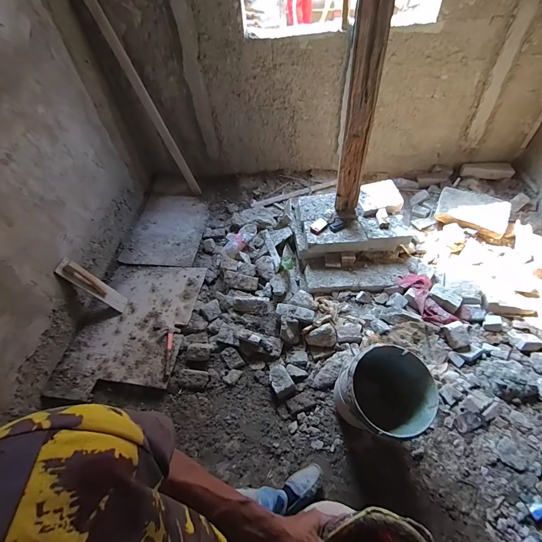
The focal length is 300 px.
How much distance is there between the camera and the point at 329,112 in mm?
1974

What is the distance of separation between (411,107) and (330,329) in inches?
60.86

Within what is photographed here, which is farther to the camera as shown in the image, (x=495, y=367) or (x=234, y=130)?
(x=234, y=130)

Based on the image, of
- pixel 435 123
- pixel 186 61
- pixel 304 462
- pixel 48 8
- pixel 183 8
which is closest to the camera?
pixel 304 462

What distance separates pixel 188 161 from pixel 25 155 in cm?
107.9

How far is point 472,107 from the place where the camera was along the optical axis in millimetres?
1934

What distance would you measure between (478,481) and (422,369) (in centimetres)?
51.0

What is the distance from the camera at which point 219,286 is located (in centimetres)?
179.7

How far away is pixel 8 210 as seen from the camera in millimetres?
1237

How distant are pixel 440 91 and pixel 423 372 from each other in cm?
173.0

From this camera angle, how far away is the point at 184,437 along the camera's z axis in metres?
1.301

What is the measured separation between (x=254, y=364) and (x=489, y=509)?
1050mm

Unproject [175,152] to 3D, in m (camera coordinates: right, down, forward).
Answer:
(-0.681, -0.843, 2.154)

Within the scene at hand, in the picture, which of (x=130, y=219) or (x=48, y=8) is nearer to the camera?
(x=48, y=8)

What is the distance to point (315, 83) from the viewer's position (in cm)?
183.7

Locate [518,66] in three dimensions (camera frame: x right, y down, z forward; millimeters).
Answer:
(1425, -1176, 1746)

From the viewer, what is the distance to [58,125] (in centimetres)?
141.6

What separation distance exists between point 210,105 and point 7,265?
1436 millimetres

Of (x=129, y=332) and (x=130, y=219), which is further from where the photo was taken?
(x=130, y=219)

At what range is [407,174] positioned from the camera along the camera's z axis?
2.249 m

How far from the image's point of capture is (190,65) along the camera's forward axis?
175.9cm

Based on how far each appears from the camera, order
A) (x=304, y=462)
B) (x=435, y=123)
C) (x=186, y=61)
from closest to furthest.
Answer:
(x=304, y=462) → (x=186, y=61) → (x=435, y=123)

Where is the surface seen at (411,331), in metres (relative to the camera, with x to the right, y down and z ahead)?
(0.698, 0.302, 1.514)
